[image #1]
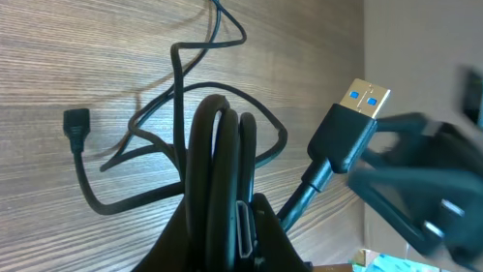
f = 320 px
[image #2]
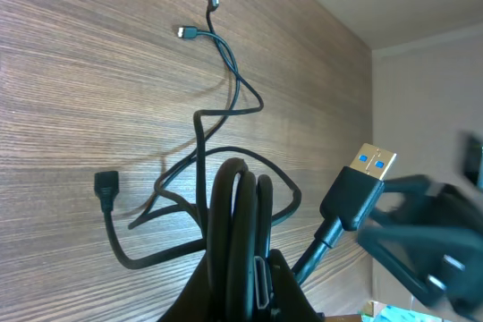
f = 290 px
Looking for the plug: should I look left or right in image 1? left
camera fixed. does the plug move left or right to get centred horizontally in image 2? right
